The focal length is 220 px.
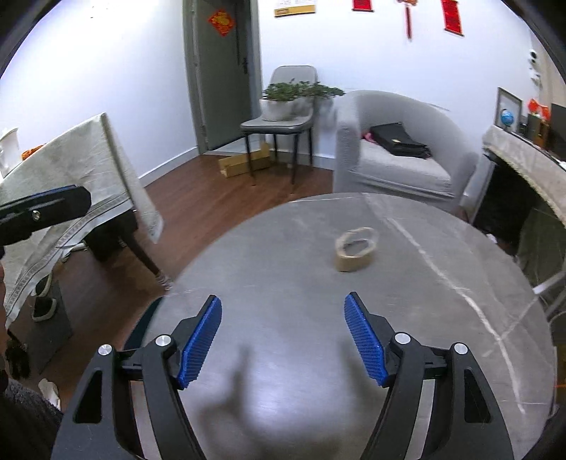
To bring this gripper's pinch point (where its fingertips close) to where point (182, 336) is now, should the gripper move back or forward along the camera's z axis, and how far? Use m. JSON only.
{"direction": "back", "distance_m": 0.052}

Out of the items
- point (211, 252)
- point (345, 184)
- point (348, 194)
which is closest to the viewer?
point (211, 252)

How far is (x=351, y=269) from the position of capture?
0.204 m

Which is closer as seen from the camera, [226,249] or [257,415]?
[257,415]

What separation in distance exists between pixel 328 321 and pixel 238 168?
159.3 cm

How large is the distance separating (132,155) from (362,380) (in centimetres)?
207.2

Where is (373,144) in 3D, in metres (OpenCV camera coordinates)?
(0.497, -0.515, 1.039)

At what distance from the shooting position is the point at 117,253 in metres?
0.999

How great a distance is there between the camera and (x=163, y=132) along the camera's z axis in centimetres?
165.2

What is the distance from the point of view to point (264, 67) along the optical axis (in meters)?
1.301

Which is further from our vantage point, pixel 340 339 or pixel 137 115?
pixel 137 115

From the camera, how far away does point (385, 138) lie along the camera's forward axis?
0.981 metres

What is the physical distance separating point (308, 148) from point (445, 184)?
1.105 m

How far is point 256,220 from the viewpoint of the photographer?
276 mm

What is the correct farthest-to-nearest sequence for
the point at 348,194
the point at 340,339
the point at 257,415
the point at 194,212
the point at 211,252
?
the point at 194,212 → the point at 348,194 → the point at 211,252 → the point at 340,339 → the point at 257,415

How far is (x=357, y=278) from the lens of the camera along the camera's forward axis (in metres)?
0.200

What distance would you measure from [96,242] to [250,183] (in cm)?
109.3

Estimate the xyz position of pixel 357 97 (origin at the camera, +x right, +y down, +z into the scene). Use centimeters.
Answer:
(42.8, -80.2, 98.9)

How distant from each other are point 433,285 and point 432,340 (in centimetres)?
6.6

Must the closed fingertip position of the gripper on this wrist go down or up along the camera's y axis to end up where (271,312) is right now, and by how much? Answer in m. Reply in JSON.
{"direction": "down", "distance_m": 0.026}

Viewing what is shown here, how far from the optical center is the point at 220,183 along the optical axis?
1.539m

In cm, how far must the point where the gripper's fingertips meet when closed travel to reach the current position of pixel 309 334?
5.4

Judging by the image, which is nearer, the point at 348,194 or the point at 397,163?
the point at 348,194

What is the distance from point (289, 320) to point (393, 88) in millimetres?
1542

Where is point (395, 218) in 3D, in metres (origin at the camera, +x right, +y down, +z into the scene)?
(0.157, -0.028, 0.272)

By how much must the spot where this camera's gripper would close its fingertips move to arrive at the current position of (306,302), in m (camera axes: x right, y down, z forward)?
(0.020, 0.019, 0.055)

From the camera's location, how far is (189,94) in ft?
5.612
